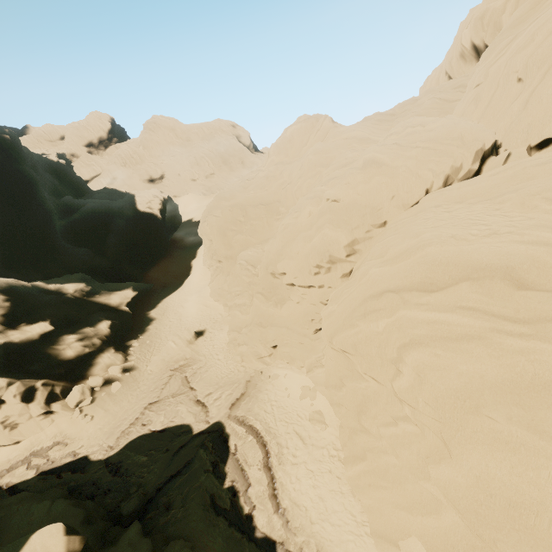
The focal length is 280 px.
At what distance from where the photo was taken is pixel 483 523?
22.2ft

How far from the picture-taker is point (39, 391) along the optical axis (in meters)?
19.6

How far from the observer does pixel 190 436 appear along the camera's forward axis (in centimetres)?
1675

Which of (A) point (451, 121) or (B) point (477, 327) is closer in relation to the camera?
(B) point (477, 327)

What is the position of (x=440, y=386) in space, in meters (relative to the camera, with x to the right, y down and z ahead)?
(4.28, 2.88, 7.18)

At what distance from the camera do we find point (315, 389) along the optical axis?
54.4 feet

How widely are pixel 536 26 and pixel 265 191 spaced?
2015cm

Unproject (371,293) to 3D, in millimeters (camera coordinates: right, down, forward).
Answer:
(3375, 626, 9773)

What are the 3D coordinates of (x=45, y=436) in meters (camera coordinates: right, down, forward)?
(-15.84, 11.05, 18.95)

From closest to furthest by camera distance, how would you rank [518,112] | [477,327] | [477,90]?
[477,327], [518,112], [477,90]

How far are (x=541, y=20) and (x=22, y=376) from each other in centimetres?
3744

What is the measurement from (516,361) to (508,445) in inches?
74.8

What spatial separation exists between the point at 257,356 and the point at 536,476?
53.5 ft

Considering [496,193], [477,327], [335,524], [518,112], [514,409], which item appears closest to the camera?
[514,409]

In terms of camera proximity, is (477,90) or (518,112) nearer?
(518,112)

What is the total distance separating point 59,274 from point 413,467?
41.8 meters

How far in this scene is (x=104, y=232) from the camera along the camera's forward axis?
44469mm

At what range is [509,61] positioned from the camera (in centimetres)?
1428

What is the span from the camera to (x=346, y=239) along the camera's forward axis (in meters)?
14.7

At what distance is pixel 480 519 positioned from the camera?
268 inches

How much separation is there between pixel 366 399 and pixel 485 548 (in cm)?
482

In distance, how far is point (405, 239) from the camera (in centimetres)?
1020

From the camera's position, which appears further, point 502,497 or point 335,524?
point 335,524
